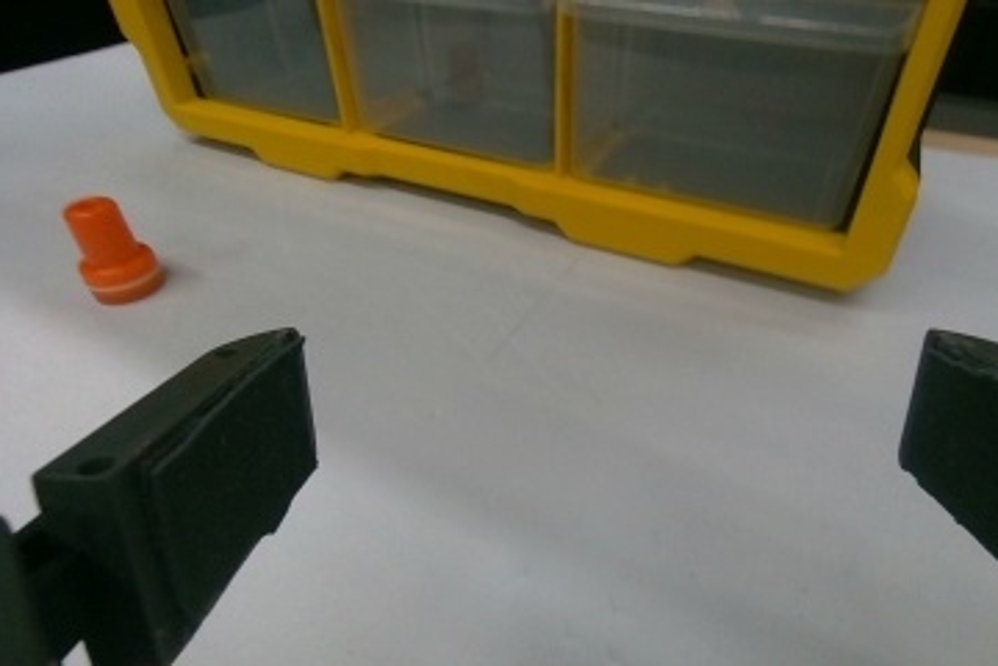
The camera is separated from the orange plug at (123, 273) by twenty-three centimetres.
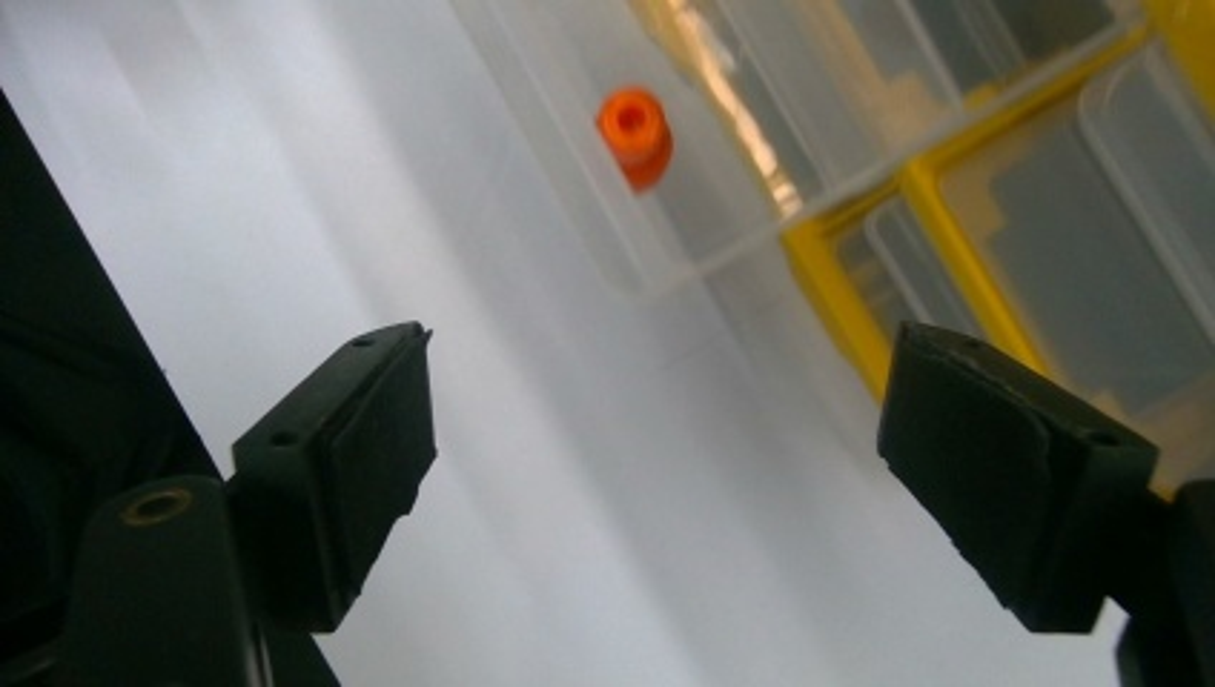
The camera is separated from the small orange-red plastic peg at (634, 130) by twenty-eight centimetres.
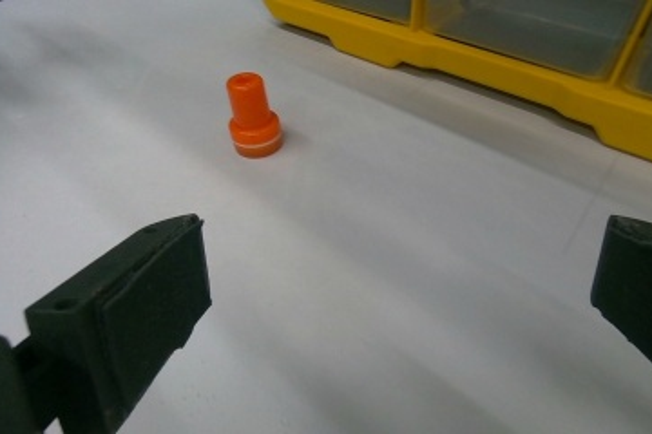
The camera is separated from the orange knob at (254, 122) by nineteen centimetres.
